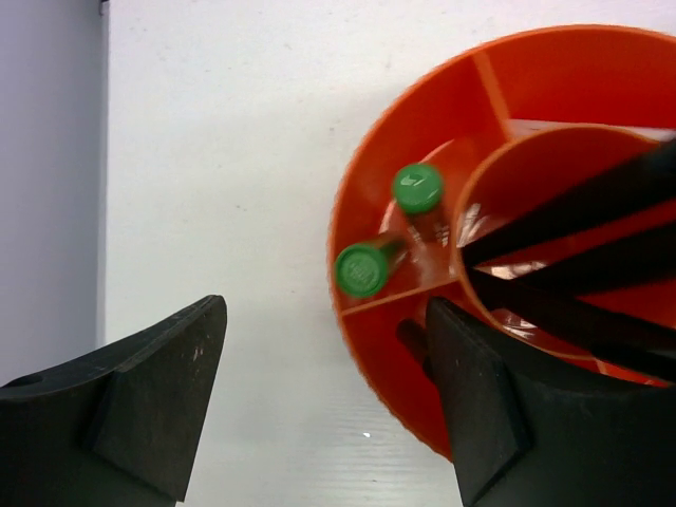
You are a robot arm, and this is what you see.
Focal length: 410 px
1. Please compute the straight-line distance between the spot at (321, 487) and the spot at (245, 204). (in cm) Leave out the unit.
17.5
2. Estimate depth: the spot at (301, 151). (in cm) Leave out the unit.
25.8
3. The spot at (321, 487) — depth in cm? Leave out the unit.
23.3
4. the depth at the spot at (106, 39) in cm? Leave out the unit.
32.8
